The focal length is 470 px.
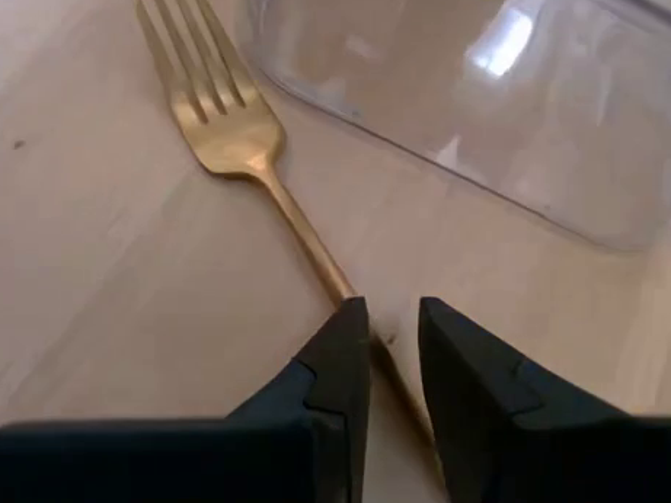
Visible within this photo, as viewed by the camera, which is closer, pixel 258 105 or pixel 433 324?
pixel 433 324

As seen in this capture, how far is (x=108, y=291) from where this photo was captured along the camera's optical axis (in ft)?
0.354

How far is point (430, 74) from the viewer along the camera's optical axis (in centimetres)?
14.3

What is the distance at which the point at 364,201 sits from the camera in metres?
0.127

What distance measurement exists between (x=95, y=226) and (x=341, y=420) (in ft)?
0.265

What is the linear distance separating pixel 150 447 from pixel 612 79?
0.181m

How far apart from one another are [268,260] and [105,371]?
4.4cm

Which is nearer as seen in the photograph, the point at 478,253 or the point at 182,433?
the point at 182,433

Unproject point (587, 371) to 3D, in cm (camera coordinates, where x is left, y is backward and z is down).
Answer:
(-6.9, -12.9, 3.3)

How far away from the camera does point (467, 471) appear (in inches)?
2.94

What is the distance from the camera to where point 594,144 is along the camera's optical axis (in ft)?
0.492

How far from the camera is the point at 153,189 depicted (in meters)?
0.116

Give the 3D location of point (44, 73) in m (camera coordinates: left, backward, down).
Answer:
(0.073, -0.117, -0.045)

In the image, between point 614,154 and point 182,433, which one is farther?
point 614,154

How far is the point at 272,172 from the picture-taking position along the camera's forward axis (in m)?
0.121

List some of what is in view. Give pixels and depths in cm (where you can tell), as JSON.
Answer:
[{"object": "clear tray", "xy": [559, 118]}, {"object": "gold fork", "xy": [256, 165], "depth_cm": 12.1}]

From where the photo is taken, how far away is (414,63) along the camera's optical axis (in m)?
0.143

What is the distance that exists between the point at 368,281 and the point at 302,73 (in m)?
0.062
